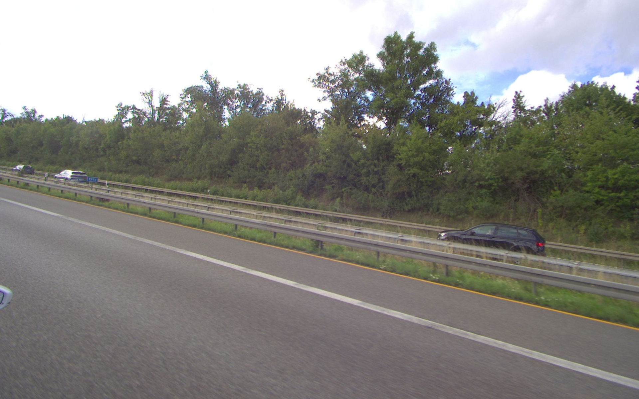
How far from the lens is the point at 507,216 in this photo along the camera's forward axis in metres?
22.8

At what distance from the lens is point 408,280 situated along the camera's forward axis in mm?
8063

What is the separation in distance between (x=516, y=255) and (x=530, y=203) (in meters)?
13.9

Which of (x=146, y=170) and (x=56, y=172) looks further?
(x=56, y=172)

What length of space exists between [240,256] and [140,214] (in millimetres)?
10567

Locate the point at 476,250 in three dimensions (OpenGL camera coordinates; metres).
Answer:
(5.74, -1.49, -12.15)

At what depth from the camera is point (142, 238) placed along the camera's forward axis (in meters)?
9.01

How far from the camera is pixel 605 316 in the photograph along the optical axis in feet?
22.0

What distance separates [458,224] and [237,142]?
24.5 metres

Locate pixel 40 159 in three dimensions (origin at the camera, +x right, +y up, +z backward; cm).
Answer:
(-5437, 922, -6362)

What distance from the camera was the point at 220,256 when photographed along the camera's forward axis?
26.0ft

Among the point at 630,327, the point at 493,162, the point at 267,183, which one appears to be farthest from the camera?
the point at 267,183

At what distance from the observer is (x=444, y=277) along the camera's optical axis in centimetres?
857

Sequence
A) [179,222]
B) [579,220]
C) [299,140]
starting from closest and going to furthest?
[179,222] → [579,220] → [299,140]

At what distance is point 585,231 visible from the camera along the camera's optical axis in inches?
791

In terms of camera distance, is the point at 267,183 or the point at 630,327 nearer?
the point at 630,327

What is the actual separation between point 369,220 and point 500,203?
31.3 feet

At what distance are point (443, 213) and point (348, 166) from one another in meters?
9.89

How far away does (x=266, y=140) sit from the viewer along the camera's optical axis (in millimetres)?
36215

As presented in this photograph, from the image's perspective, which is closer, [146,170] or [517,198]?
[517,198]

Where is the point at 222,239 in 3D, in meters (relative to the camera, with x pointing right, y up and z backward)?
(-3.27, -1.01, -10.92)

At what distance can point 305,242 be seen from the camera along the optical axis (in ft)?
38.7

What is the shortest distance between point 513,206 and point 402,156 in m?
8.59
